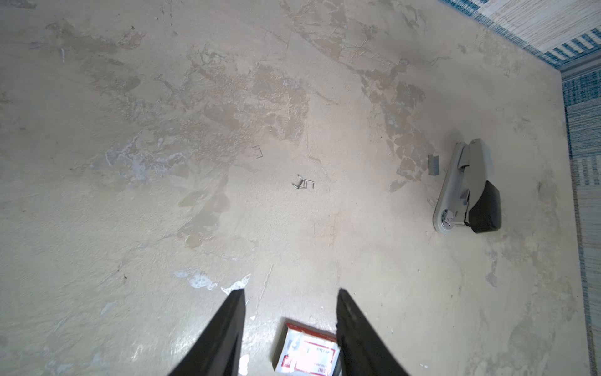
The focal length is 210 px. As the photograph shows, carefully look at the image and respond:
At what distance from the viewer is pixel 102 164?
7.52 inches

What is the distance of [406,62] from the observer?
1.108ft

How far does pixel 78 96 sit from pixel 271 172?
0.190 m

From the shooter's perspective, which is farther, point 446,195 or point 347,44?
point 446,195

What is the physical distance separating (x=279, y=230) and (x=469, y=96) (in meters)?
0.423

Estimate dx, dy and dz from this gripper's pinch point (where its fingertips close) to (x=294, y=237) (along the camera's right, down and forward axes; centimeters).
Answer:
(0.8, 1.0, 15.0)

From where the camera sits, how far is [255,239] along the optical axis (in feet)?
0.753

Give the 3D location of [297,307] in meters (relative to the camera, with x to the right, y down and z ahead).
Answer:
(0.010, 0.133, 0.237)

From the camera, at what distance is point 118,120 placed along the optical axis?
0.199 m

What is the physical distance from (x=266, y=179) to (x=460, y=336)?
14.55 inches

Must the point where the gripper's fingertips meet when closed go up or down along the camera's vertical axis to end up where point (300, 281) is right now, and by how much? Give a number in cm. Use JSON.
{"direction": "down", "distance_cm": 5.6}

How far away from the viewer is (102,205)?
188 mm

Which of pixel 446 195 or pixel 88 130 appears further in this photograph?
pixel 446 195

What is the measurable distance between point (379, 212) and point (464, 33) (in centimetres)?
38.7

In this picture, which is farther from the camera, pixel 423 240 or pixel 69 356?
pixel 423 240

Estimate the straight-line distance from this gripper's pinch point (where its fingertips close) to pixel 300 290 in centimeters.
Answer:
16.0

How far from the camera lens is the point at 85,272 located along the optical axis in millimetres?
179

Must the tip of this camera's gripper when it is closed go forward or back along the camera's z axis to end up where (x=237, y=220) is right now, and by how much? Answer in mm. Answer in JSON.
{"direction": "forward", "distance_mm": 131}

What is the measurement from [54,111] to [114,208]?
9.3 cm

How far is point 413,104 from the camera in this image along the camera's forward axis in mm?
333

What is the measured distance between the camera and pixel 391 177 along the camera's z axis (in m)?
0.302

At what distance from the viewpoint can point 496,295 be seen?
1.161 feet

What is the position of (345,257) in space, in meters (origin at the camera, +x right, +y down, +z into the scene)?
(0.071, 0.089, 0.264)

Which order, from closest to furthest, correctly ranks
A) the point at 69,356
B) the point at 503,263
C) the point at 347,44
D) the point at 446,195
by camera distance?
the point at 69,356
the point at 347,44
the point at 446,195
the point at 503,263

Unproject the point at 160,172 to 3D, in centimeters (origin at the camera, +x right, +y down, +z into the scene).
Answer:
(-12.5, -0.8, 20.6)

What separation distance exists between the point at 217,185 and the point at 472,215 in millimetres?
331

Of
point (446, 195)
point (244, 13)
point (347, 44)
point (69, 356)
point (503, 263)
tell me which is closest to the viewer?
point (69, 356)
